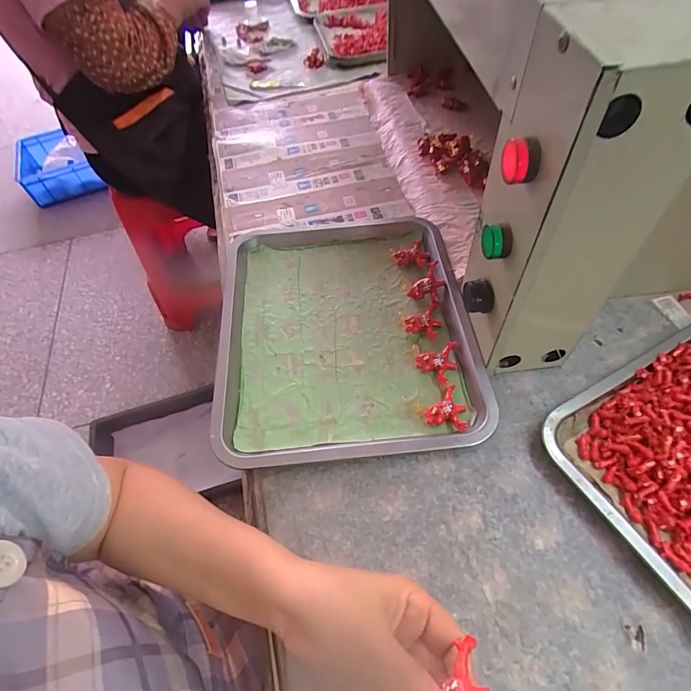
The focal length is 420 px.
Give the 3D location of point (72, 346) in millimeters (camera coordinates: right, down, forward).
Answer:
(-920, 3, 1421)

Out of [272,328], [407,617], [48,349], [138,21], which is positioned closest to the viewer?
[407,617]

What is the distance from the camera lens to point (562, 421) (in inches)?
14.81

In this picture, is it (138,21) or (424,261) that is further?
(138,21)

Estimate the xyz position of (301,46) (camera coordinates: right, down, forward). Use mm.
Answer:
(-93, -636, 898)

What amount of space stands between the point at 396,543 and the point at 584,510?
159 mm

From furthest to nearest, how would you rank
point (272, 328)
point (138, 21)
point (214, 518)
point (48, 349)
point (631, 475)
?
point (48, 349) → point (138, 21) → point (272, 328) → point (631, 475) → point (214, 518)

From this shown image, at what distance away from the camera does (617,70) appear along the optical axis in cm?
20.0

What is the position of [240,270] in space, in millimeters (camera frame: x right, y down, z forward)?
(-131, -94, 526)

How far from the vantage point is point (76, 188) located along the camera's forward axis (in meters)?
1.914

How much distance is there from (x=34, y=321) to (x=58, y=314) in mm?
84

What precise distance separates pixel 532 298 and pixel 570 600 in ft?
0.745

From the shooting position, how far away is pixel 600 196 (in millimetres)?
258

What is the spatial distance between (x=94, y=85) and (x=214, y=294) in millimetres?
688

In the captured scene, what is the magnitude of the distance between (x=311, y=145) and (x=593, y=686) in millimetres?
717

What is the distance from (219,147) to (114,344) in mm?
953

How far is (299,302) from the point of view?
0.493 meters

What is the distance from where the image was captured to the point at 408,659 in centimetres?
22.4

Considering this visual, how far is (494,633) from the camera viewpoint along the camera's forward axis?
0.994ft

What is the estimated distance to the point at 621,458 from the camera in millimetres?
356

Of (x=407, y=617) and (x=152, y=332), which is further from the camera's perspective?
(x=152, y=332)

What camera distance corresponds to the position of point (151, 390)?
130.7 centimetres
